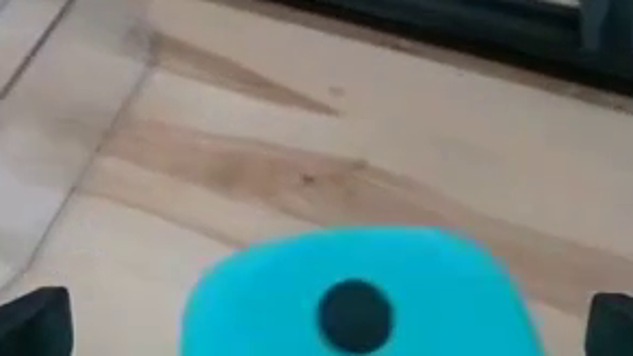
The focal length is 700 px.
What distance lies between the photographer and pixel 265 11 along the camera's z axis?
0.313 m

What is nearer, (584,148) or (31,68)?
(31,68)

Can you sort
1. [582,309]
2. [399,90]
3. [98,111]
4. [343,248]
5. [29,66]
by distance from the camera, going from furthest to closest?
[399,90] → [98,111] → [582,309] → [29,66] → [343,248]

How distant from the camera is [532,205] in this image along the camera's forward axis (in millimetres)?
261

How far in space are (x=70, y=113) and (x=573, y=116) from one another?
0.625 feet

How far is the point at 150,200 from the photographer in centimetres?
26.4

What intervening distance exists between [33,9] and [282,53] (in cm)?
12.2

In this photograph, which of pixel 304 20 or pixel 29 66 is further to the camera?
pixel 304 20

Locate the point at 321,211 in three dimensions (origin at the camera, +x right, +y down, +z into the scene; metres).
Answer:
(0.001, 0.013, 0.261)

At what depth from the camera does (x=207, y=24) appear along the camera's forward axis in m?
0.310

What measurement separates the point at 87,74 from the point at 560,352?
0.187 m

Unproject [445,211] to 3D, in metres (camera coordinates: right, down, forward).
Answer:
(0.046, 0.012, 0.260)

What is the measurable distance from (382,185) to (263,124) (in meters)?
0.054

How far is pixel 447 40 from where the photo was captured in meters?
0.299

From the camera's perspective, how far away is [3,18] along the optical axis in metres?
0.187

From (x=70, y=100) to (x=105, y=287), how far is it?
67 mm

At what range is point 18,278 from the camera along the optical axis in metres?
0.247

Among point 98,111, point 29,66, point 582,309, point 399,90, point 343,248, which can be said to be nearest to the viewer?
point 343,248

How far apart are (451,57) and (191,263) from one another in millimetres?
137

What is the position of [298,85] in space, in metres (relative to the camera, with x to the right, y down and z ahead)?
(-0.008, -0.038, 0.292)

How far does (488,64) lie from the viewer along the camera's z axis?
296mm

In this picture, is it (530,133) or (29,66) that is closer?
(29,66)

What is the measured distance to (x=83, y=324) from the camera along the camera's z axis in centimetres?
23.8
